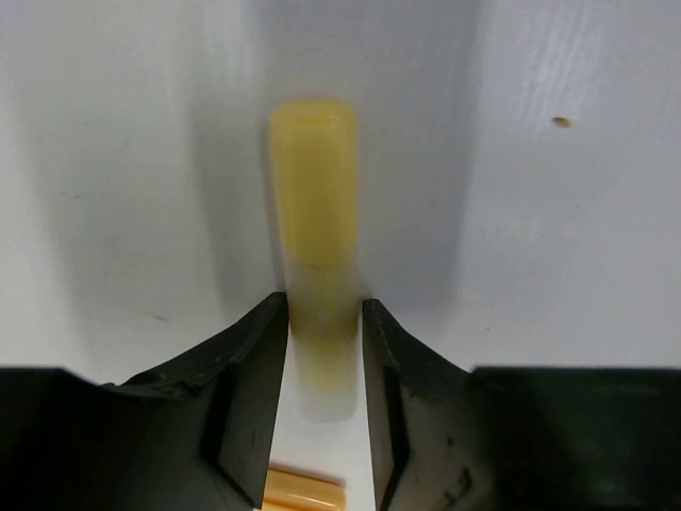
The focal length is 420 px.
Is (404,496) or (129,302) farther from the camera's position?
(129,302)

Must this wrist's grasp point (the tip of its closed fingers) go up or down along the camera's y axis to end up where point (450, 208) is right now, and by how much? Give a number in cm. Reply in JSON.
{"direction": "up", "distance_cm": 3.3}

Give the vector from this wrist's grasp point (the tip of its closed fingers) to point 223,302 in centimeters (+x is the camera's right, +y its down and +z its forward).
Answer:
(-3.6, -0.1, 0.1)

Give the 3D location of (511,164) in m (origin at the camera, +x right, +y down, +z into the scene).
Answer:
(0.052, -0.029, 0.126)

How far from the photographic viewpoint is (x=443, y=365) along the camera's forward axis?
8.6 cm

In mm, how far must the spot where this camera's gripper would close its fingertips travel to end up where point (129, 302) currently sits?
71

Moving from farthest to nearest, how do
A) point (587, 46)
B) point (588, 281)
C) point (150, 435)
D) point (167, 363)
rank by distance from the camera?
point (588, 281), point (587, 46), point (167, 363), point (150, 435)

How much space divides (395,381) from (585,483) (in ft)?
0.162

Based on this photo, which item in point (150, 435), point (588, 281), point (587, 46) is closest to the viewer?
point (150, 435)

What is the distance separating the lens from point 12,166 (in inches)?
5.02

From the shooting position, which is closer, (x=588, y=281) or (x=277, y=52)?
(x=277, y=52)

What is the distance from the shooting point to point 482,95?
0.384ft

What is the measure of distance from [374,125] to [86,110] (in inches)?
3.28

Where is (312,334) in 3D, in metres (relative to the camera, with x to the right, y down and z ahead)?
(-0.010, 0.026, 0.145)

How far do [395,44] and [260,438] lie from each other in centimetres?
10.8

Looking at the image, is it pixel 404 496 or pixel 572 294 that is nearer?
pixel 404 496

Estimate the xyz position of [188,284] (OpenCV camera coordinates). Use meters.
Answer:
(-0.053, 0.009, 0.147)

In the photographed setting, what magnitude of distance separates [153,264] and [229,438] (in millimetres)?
87

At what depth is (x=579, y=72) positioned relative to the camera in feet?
0.374

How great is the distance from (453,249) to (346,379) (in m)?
0.062

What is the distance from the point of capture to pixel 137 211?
0.134m

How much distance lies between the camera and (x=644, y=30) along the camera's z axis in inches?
4.30

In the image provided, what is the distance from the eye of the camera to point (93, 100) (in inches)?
4.66

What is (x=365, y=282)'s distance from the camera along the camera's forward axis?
146 mm

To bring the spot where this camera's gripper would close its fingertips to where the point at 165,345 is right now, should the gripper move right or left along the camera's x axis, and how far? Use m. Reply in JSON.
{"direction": "left", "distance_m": 0.061}

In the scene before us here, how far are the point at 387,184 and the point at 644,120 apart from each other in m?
0.076

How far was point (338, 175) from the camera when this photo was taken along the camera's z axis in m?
0.117
